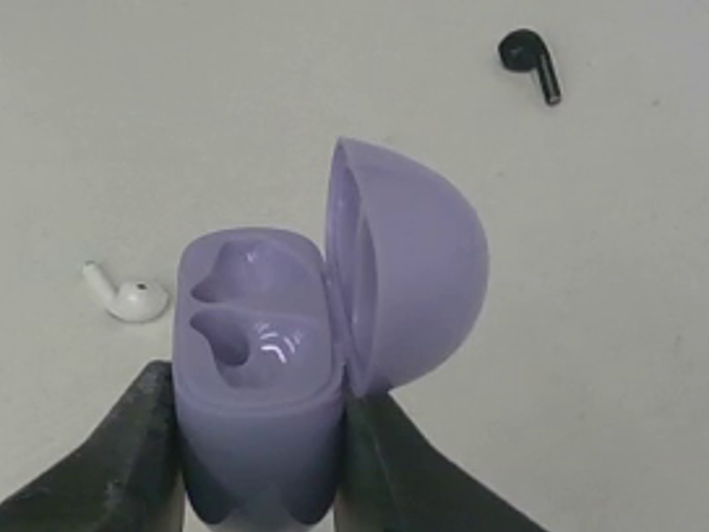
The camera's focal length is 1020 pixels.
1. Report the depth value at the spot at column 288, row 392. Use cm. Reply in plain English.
As far as I can tell, the spot at column 288, row 392 is 12 centimetres from the camera.
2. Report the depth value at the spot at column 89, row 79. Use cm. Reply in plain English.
As far as I can tell, the spot at column 89, row 79 is 39 centimetres from the camera.
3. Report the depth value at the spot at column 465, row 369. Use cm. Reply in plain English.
As far as I can tell, the spot at column 465, row 369 is 32 centimetres from the camera.
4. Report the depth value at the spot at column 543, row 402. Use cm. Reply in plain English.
As far as I can tell, the spot at column 543, row 402 is 32 centimetres from the camera.
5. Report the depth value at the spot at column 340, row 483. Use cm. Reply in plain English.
As far as I can tell, the spot at column 340, row 483 is 13 centimetres from the camera.
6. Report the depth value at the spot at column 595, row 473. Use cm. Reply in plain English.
As far as I can tell, the spot at column 595, row 473 is 30 centimetres from the camera.
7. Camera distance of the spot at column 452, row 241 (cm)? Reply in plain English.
The z-distance from the camera to the spot at column 452, row 241 is 12 centimetres.
